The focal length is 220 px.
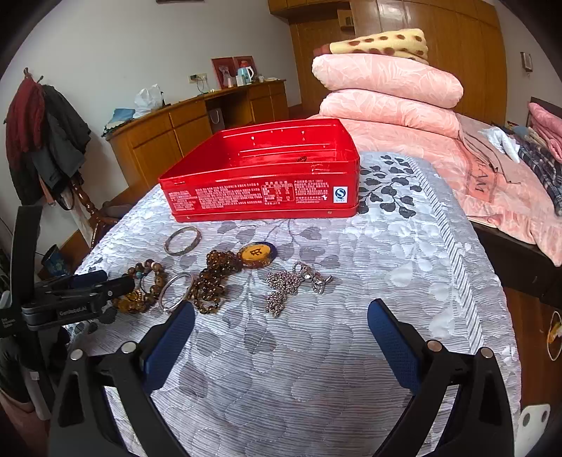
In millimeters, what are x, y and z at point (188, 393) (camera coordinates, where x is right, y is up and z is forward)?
(-67, -111, 116)

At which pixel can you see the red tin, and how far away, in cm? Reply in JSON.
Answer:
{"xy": [260, 193], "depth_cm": 23.1}

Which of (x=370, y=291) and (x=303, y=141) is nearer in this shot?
(x=370, y=291)

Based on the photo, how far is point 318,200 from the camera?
226 mm

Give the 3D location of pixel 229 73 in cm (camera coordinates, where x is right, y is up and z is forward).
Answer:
(-64.3, 207.5, 206.3)

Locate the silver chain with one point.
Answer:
(292,288)

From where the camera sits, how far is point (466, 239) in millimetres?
178

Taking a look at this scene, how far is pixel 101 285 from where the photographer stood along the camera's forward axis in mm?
145

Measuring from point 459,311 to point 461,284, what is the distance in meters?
0.03

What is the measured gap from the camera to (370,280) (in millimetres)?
169

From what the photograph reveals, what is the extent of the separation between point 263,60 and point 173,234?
3.47 m

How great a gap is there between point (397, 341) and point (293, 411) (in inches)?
3.26

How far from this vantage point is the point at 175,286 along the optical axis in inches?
7.69

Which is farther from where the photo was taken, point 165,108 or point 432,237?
point 165,108

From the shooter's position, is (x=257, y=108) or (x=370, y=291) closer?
(x=370, y=291)

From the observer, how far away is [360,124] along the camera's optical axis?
2.407ft

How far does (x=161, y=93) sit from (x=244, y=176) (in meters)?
1.82

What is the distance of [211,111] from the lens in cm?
167.0

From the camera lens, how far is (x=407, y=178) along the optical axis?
0.29 m

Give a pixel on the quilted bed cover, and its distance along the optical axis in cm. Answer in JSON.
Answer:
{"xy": [316, 352], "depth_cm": 13.3}
